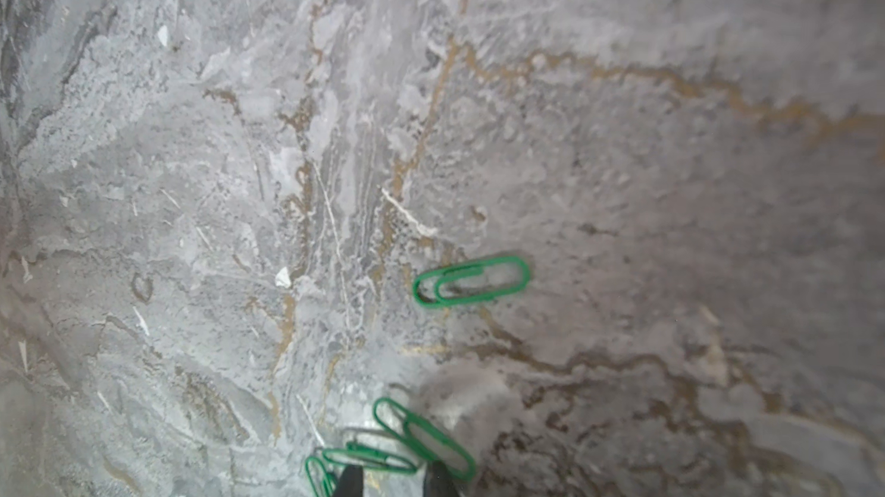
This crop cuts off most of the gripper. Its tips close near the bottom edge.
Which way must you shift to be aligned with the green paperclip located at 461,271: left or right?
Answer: right
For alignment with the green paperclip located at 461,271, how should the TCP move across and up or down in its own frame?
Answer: right by 1.4 cm and up by 4.4 cm
